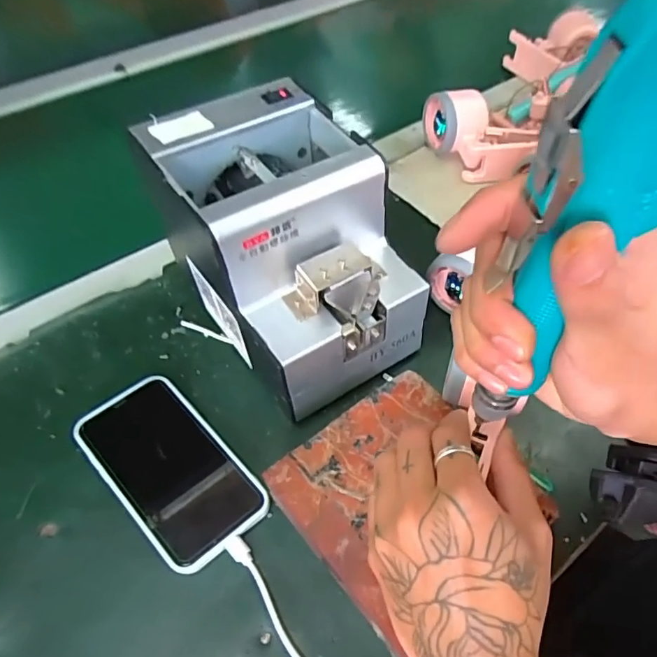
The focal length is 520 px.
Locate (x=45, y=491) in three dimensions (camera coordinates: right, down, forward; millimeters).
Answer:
(-189, 114, 371)

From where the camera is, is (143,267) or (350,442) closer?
(350,442)

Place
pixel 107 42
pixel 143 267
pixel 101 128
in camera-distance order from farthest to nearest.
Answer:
pixel 107 42, pixel 101 128, pixel 143 267

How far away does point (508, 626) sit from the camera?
0.688 feet

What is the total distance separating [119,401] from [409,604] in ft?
0.882

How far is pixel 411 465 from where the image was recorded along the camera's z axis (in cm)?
25.2

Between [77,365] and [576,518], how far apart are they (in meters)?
0.393

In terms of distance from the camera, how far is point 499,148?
1.753 ft

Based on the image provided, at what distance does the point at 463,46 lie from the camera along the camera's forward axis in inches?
49.99

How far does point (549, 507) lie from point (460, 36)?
123.2cm

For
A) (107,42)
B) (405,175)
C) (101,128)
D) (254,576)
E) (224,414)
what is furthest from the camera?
(107,42)

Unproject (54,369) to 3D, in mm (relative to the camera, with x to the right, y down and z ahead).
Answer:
(-206, 36, 431)

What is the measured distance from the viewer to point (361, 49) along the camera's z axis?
1243mm

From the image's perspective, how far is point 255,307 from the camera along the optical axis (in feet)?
1.170

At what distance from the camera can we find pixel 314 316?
0.352 metres

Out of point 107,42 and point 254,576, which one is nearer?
point 254,576

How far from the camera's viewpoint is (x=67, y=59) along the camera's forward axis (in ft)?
3.537

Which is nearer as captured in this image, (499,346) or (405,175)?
(499,346)

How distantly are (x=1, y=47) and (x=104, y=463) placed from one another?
930mm

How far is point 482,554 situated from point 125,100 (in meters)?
0.752

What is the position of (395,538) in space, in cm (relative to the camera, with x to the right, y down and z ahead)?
(3.3, 10.2, 23.5)

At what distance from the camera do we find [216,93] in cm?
84.1

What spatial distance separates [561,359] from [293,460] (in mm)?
190
